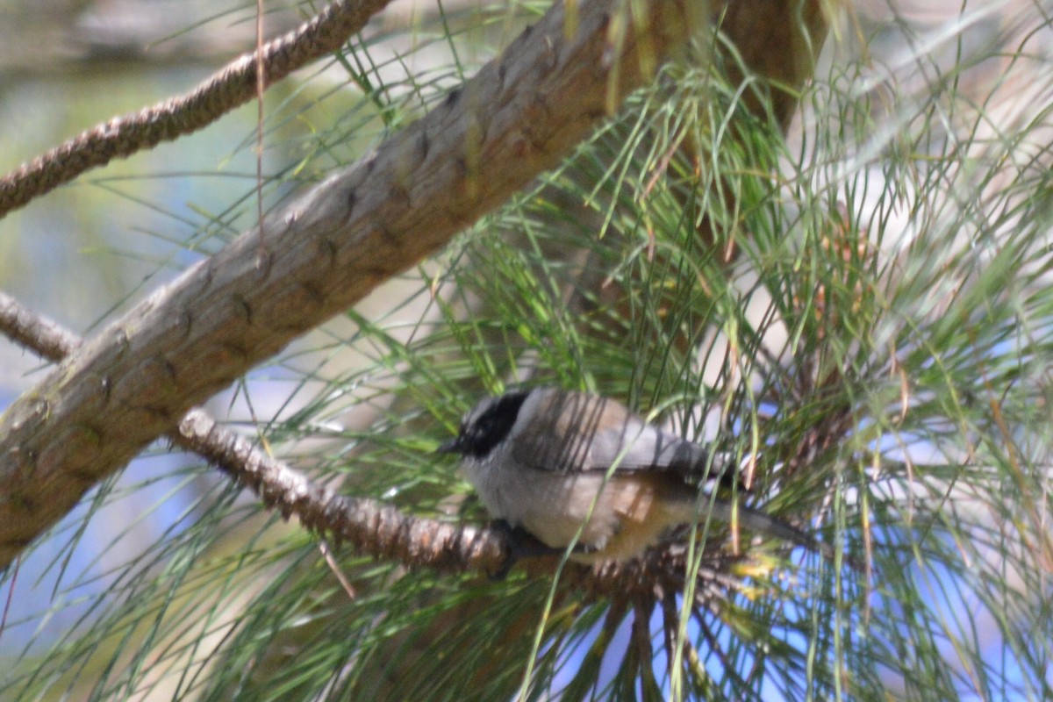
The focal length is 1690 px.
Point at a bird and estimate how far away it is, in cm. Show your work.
Location: (596, 476)
Edge pixels: (454, 438), (830, 548)
Size in the image = √((830 − 454)² + (548 − 438)²) = 392 px
Actual size ≈ 11.5 cm
Depth = focal length × actual size / size in the image = 1690 × 11.5 / 392 = 49.6 cm
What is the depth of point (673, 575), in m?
0.459
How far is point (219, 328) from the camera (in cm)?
38.6
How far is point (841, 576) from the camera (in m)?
0.434
